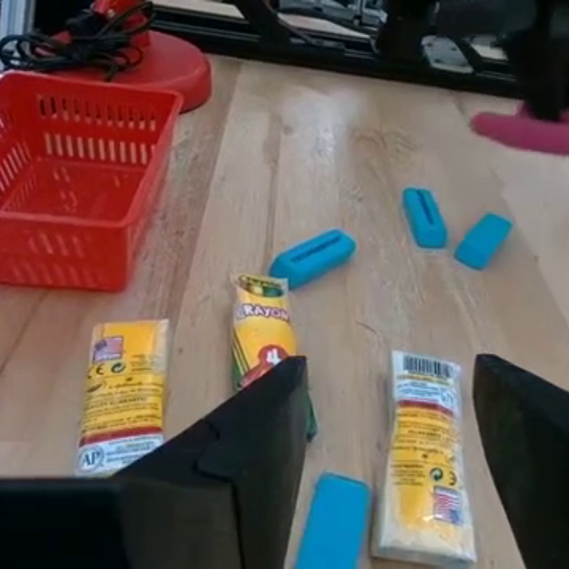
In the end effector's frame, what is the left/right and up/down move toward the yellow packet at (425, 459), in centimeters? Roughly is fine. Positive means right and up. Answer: [2, -9]
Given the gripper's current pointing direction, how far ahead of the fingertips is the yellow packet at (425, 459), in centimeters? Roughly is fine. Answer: 8
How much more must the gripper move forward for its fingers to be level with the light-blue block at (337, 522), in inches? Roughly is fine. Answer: 2
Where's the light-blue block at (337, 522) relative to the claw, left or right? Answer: left
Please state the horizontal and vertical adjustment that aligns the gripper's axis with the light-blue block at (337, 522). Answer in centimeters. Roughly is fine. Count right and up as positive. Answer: [-1, -10]
